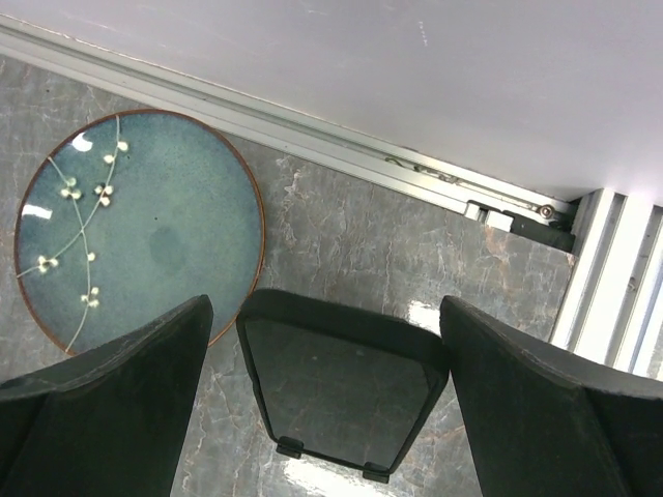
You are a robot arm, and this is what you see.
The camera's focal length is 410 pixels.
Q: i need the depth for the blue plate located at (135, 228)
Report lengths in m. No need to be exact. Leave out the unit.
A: 0.34
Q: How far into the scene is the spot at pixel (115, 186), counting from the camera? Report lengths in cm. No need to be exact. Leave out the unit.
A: 35
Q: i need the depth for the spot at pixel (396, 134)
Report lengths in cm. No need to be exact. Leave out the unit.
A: 36
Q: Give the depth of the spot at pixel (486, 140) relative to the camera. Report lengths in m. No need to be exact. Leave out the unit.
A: 0.31
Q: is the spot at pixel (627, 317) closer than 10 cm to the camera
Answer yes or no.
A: No
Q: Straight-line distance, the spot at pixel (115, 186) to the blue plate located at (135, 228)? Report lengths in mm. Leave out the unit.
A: 41
